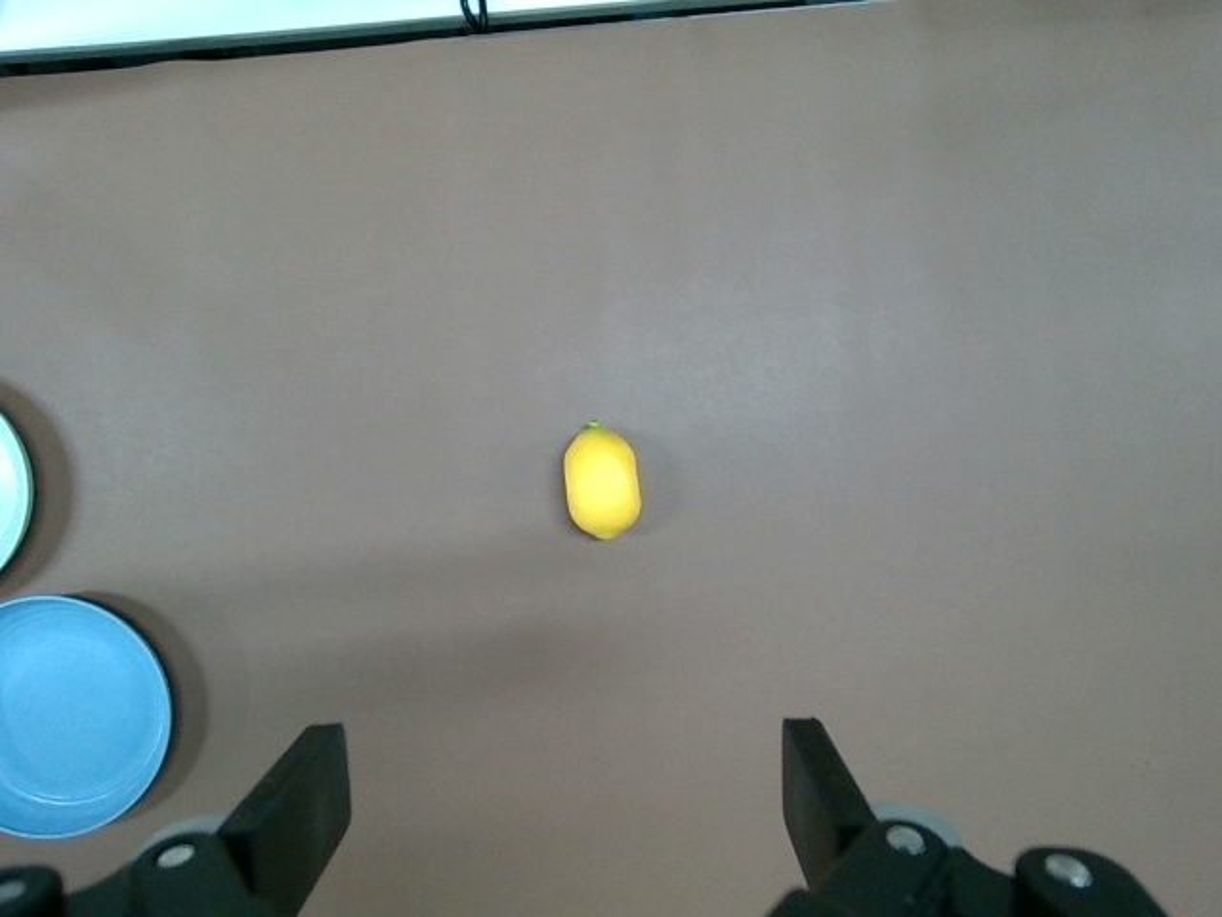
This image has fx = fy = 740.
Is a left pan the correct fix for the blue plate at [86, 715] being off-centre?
Yes.
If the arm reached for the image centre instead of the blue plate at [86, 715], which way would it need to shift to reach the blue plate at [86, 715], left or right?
Left.
